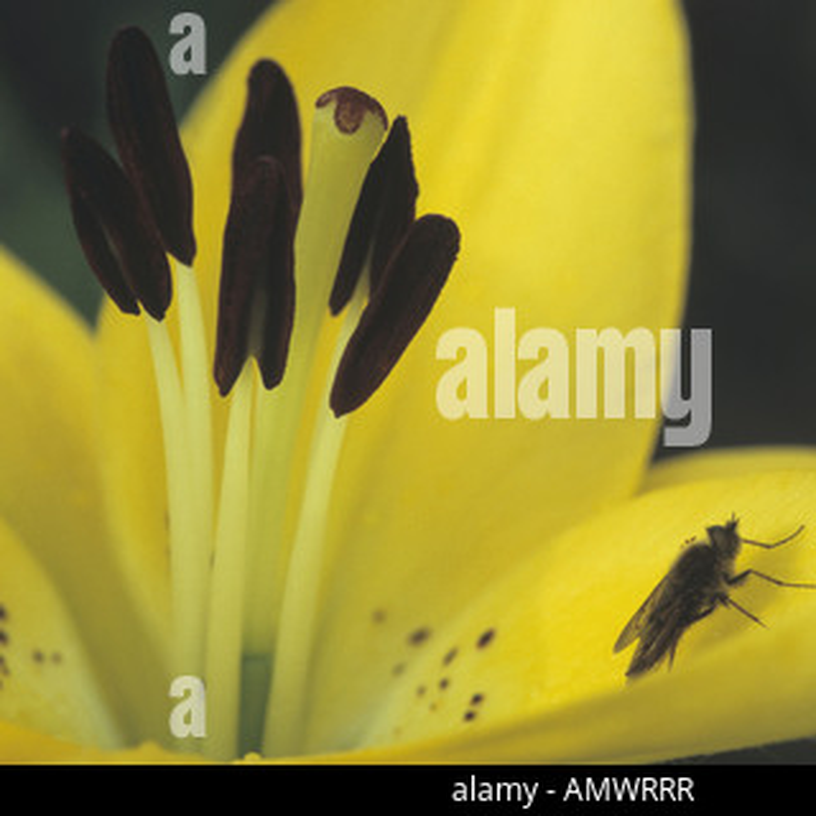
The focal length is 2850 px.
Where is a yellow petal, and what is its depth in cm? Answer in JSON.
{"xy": [733, 669], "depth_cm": 20.5}
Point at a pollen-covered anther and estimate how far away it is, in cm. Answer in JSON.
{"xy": [149, 138], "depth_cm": 25.2}
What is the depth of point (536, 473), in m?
0.27
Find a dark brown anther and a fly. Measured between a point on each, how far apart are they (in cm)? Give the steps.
Dark brown anther: at (256, 276), depth: about 24.7 cm
Fly: at (692, 595), depth: about 23.9 cm
Offset across the image: about 4.6 cm
Depth offset = 24.7 - 23.9 = 0.8 cm
Straight-line distance = sqrt(offset across the image^2 + depth offset^2) = sqrt(4.6^2 + 0.8^2) = 4.7 cm
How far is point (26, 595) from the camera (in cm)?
26.4
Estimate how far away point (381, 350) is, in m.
0.25
